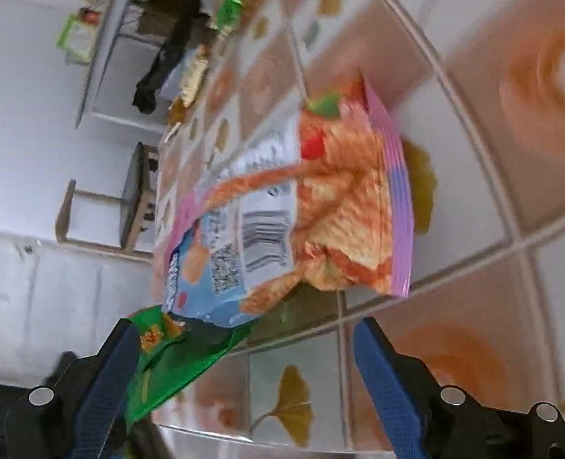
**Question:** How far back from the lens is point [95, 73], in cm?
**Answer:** About 109.1cm.

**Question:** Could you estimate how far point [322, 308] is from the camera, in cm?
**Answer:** About 19.3cm.

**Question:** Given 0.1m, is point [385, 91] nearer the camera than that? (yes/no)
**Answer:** No.

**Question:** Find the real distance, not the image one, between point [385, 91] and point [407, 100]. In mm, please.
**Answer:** About 19mm.

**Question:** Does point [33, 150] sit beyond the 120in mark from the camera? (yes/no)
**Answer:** No.

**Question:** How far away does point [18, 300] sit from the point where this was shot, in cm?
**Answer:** About 157.2cm.

